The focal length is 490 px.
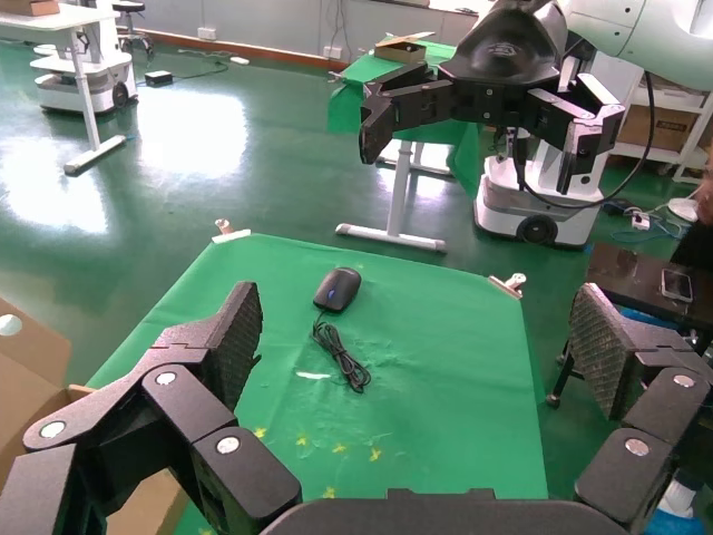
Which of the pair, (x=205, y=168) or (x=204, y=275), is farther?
(x=205, y=168)

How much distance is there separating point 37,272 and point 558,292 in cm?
212.7

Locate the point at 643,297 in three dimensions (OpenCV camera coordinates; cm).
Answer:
(75.7, 7.8, 122.7)

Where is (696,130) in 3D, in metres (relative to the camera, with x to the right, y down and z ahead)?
(2.136, -0.858, 2.899)

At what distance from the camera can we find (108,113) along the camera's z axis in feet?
11.301

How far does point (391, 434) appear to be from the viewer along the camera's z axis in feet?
1.936

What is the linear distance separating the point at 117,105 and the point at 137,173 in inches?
41.36

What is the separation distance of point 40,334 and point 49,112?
3477 millimetres

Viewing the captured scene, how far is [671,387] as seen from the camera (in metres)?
0.097

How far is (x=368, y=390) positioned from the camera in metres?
0.647

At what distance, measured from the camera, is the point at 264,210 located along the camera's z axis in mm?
2468

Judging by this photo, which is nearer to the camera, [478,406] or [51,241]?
[478,406]

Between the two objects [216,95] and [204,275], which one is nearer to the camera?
[204,275]

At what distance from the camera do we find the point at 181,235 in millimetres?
2236

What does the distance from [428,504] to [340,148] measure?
322.2 cm

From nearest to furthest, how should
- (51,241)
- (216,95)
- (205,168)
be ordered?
(51,241) < (205,168) < (216,95)

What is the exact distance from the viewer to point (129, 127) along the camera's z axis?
329.9cm

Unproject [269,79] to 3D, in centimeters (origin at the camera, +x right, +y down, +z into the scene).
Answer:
(-76.1, -165.1, 432.6)

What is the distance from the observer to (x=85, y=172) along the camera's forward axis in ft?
8.872

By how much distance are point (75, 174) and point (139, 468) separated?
9.869 ft

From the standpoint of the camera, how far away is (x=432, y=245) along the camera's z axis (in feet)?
7.479

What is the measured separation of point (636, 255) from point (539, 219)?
0.912 m

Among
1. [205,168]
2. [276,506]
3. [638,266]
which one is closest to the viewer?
[276,506]
